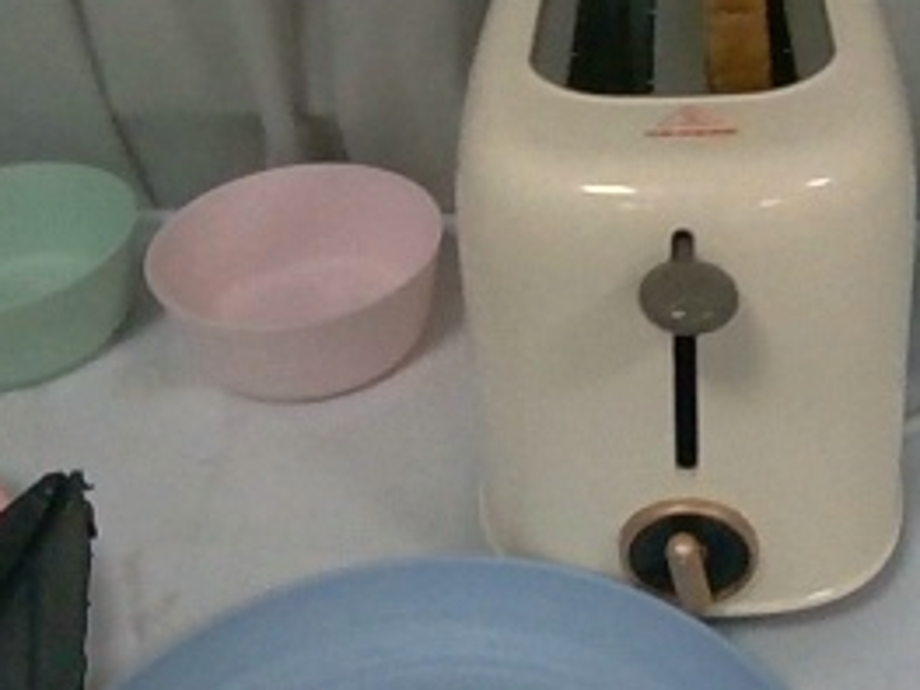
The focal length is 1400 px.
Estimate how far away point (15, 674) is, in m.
0.089
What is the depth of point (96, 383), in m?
0.554
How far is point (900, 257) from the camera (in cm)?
37.6
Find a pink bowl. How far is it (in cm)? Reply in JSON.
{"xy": [292, 274], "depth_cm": 60.4}
